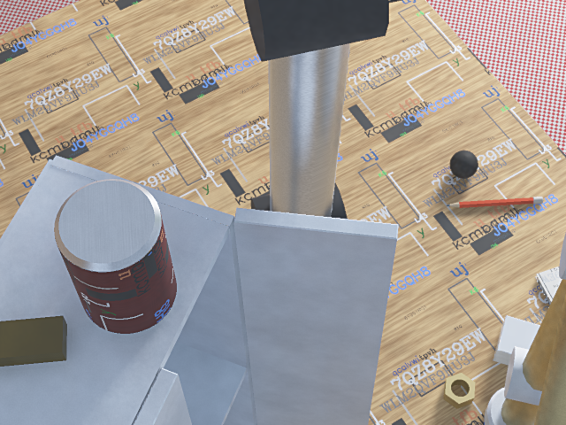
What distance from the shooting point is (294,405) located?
1175 mm

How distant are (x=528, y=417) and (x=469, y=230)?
331mm

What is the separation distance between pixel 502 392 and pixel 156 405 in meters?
0.715

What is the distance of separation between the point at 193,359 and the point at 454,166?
24.08 inches

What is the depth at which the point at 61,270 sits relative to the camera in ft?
2.667

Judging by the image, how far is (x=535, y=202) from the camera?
60.34 inches

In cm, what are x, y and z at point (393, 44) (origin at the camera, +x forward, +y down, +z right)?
(170.2, -27.7, 18.3)

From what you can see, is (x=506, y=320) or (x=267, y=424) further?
(x=506, y=320)

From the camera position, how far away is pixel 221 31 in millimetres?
1723

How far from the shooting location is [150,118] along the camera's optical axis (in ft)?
5.360

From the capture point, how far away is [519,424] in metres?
1.304

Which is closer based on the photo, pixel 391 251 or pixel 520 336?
pixel 391 251

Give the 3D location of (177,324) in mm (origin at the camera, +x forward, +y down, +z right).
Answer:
(787, 85, -81)

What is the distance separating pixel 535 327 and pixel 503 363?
2.60 inches

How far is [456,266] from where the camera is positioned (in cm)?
148.8

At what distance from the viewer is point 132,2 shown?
5.775ft

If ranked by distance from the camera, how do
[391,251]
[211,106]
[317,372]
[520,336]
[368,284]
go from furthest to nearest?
1. [211,106]
2. [520,336]
3. [317,372]
4. [368,284]
5. [391,251]
